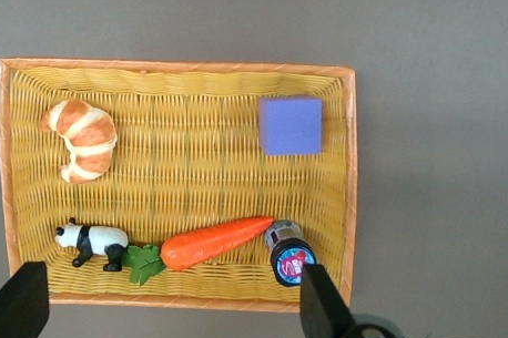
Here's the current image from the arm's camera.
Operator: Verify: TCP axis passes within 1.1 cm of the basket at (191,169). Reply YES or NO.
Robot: NO.
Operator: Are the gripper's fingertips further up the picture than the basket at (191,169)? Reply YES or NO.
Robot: NO.
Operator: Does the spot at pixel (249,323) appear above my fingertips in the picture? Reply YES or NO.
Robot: NO.
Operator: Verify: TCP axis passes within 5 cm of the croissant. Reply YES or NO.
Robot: NO.
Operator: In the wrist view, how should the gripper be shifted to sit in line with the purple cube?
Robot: 10.7 cm to the right, 4.1 cm up.
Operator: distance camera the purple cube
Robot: Roughly 46.8 cm.
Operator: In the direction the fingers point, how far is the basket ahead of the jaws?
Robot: Roughly 37.4 cm.
